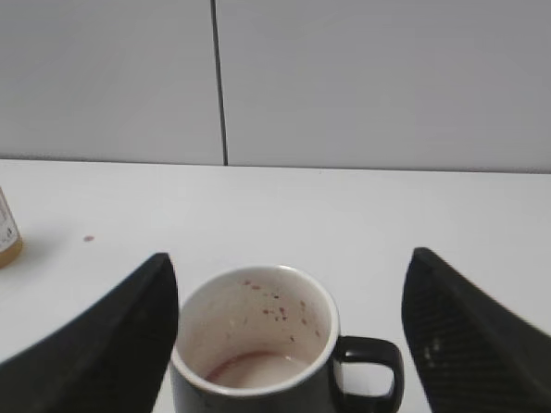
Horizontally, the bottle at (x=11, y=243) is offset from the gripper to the left.
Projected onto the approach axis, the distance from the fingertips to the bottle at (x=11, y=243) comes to 22.6cm.
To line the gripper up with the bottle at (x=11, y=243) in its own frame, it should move 22.3cm to the left and 11.5cm down.
